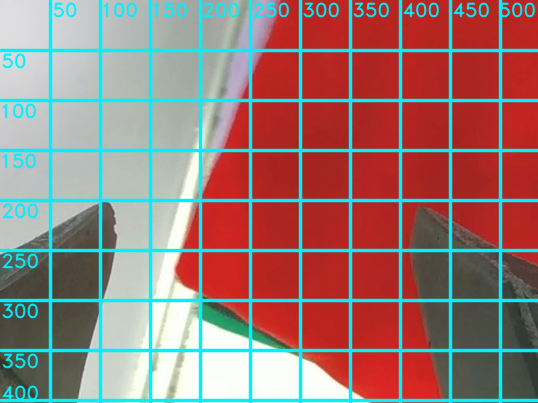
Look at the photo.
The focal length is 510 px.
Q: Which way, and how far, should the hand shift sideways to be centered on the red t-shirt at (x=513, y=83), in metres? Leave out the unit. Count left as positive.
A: -0.099
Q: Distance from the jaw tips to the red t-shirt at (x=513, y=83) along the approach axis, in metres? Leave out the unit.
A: 0.070
